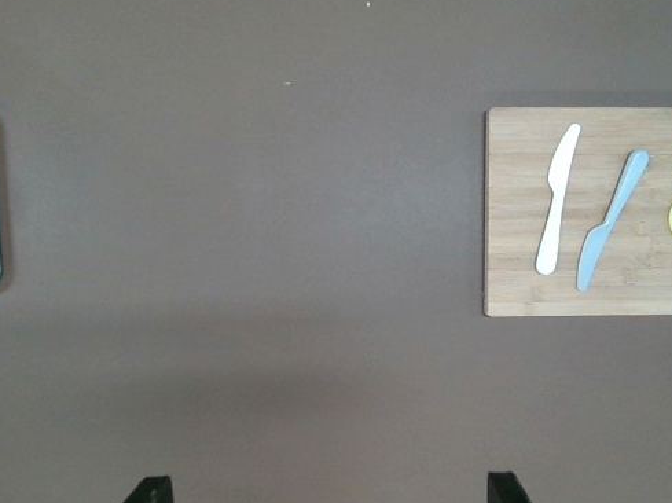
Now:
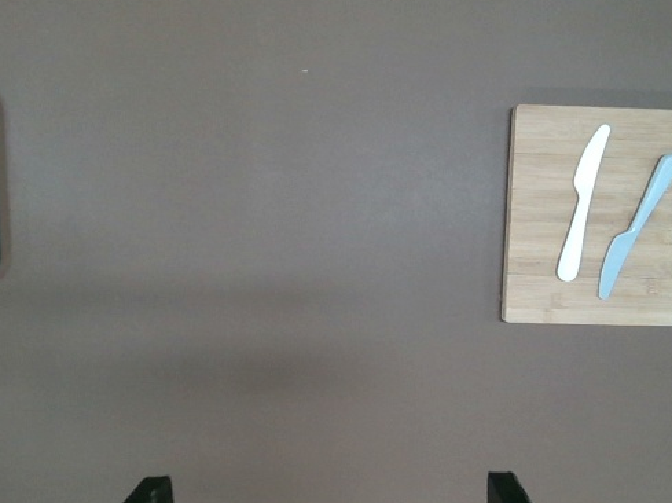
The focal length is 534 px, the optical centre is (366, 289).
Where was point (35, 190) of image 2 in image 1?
[34, 205]
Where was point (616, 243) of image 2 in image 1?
[591, 237]
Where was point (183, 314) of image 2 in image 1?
[178, 318]
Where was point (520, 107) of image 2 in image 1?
[493, 110]
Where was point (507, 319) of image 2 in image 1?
[490, 313]
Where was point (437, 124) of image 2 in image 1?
[415, 129]
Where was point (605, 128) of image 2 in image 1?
[575, 127]
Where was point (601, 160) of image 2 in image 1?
[573, 157]
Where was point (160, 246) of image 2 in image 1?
[154, 254]
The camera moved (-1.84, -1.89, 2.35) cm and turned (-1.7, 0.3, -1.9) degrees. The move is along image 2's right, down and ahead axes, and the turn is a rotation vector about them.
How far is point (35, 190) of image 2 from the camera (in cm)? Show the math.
In image 1: (34, 205)
Lens distortion: small
Without the rotation = (34, 205) rotated by (1.7, -0.3, 1.9) degrees = (32, 177)
Disparity in y = 177 - 190 = -13 px
Pixels from centre = 177 - 289 = -112 px
Depth = (focal length * move down - pixels from centre * move ahead) / disparity = (534 * (-1.89) - (-112) * 2.35) / (-13) = (-1009.26 - (-263.2)) / (-13) = -746.06 / (-13) = 57.4 cm
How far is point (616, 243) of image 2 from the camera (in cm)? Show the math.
In image 1: (591, 237)
Lens distortion: small
Without the rotation = (591, 237) rotated by (1.7, -0.3, 1.9) degrees = (590, 229)
Disparity in x = 590 - 616 = -26 px
Pixels from centre = 590 - 366 = 224 px
Depth = (focal length * move right - pixels from centre * move ahead) / disparity = (534 * (-1.84) - 224 * 2.35) / (-26) = (-982.56 - 526.4) / (-26) = -1508.96 / (-26) = 58.0 cm
